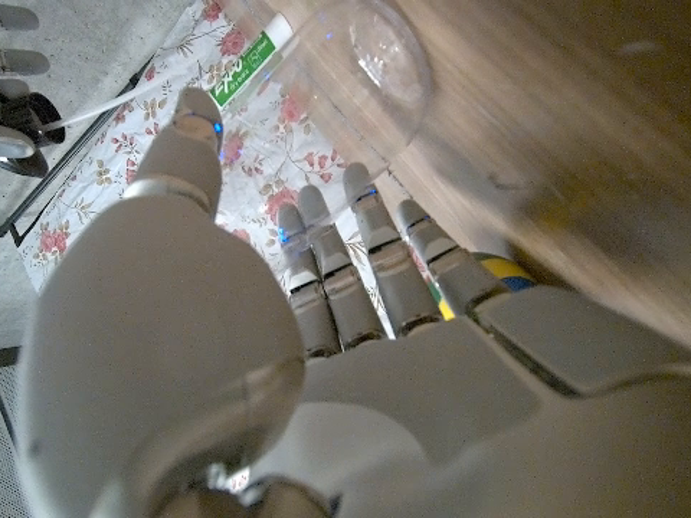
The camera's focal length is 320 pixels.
Question: checking depth order, the point at (408, 39) or the point at (77, 88) nearer the camera?
Answer: The point at (408, 39)

Question: Which of these is closer to the viewer: the point at (655, 164) or the point at (503, 233)?
Answer: The point at (655, 164)

Question: Under 100 centimeters from the camera, the point at (144, 111)? (yes/no)
Answer: Yes

